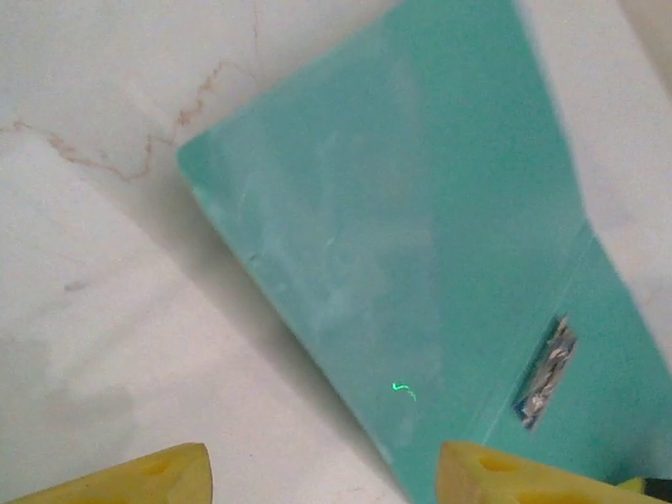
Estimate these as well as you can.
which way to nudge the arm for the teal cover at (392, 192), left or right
That's right.

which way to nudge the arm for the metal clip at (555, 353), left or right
That's right.

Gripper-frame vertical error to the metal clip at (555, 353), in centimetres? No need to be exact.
It's 13 centimetres down.

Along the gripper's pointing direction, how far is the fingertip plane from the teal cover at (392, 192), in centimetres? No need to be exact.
About 23 centimetres along the axis.

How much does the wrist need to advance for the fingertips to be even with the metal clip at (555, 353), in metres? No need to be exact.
0.24 metres ahead.

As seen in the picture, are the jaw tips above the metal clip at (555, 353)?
No.

